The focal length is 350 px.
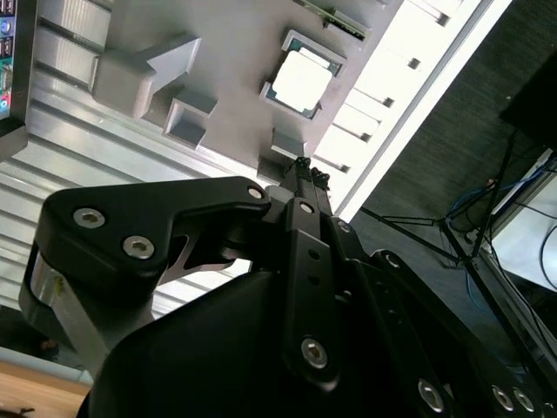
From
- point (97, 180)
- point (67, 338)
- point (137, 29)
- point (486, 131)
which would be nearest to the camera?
point (67, 338)

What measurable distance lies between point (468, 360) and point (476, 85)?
1266mm

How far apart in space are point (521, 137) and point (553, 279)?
0.601 metres

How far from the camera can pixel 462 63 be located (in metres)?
0.310

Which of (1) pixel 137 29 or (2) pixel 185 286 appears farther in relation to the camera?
(2) pixel 185 286

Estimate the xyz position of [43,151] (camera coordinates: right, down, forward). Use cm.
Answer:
(-25.4, -6.1, 37.1)

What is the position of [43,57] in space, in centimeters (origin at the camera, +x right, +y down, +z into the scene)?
(-21.9, -14.1, 32.1)

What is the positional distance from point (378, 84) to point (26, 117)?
343 millimetres

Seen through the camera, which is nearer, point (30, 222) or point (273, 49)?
point (273, 49)

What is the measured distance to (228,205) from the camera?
102mm

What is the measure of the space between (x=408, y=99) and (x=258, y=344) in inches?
12.57

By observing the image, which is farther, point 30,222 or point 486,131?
point 486,131

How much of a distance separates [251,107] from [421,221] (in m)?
1.167

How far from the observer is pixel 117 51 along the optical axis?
18.9cm

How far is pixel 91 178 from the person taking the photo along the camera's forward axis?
0.386 metres

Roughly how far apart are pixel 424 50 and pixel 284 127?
0.144m

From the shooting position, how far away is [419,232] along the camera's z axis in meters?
1.350

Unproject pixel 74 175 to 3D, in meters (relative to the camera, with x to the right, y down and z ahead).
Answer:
(-0.228, -0.036, 0.386)

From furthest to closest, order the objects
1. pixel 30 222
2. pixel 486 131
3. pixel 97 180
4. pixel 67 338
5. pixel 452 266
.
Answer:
1. pixel 452 266
2. pixel 486 131
3. pixel 30 222
4. pixel 97 180
5. pixel 67 338

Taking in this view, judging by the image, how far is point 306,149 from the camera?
352mm

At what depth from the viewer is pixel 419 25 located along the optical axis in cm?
29.6

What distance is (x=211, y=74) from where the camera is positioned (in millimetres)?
318

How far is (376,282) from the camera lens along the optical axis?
0.093 m
